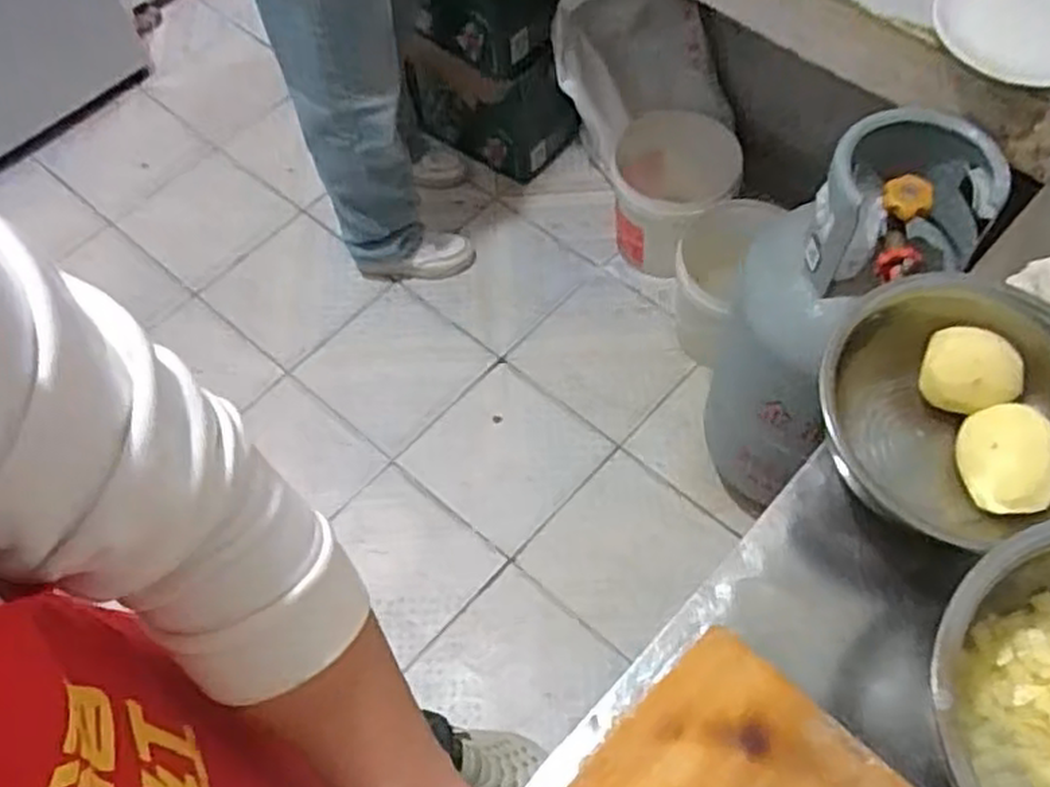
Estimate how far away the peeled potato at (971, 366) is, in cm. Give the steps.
Edges: (917, 374), (1025, 373)
Physical size ≈ 8.5 cm
Apparent size = √((1025 − 917)² + (374 − 373)²) = 108 px
Focal length ≈ 830 px
Distance from the camera = focal length × physical size ÷ apparent size = 830 × 8.5 ÷ 108 = 65.3 cm
